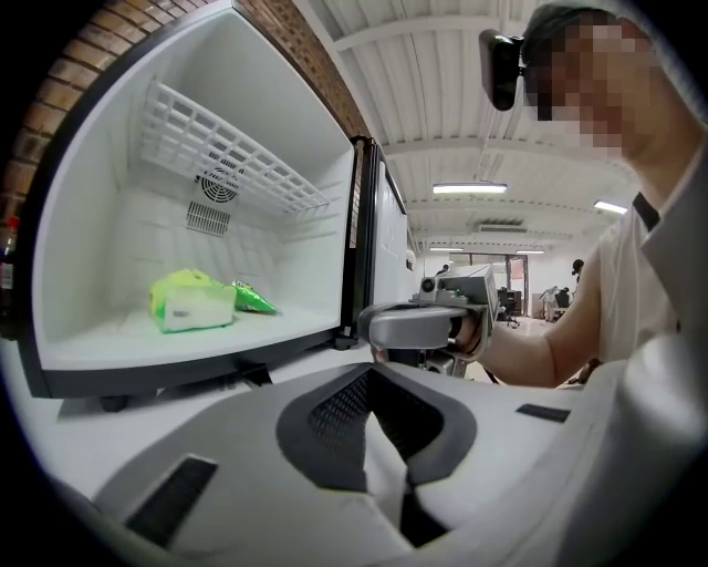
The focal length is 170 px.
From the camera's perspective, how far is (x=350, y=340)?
12.10 inches

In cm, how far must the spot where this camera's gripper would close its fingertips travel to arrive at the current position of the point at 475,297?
12.7

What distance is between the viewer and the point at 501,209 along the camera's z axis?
2.819m

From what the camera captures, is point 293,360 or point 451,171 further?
point 451,171

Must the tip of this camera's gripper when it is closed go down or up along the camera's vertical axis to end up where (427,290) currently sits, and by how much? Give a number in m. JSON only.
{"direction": "up", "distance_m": 0.038}

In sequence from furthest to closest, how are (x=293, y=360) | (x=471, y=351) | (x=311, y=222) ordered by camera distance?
(x=311, y=222)
(x=293, y=360)
(x=471, y=351)

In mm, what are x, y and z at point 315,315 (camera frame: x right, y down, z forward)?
(-102, 76, 334)

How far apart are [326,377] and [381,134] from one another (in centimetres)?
268.3

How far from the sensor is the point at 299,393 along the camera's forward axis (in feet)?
0.214

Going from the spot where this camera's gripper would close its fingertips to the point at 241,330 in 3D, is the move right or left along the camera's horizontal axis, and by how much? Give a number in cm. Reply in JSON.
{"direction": "left", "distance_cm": 16.9}

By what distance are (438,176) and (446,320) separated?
3.242m

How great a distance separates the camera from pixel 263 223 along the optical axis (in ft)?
1.191

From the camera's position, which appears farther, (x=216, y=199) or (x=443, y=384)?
(x=216, y=199)

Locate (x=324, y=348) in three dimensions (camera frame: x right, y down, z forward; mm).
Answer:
(-78, 135, 304)

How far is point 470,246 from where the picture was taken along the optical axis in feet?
12.683

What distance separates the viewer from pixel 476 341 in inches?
6.06

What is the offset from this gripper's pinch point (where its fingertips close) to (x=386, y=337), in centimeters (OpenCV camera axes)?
(0.7, -1.1, 0.6)

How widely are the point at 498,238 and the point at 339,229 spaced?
189.02 inches

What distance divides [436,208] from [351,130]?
9.270 ft

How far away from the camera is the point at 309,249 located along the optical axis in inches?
14.19

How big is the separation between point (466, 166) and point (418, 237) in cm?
214.0

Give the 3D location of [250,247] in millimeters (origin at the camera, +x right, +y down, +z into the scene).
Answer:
(-264, -72, 338)

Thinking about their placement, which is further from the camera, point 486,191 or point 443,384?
point 486,191

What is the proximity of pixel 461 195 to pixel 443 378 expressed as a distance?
12.685 ft

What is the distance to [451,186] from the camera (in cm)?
223.9

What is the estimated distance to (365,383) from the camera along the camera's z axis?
0.092 m

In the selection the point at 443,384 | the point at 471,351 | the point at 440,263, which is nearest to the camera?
the point at 443,384
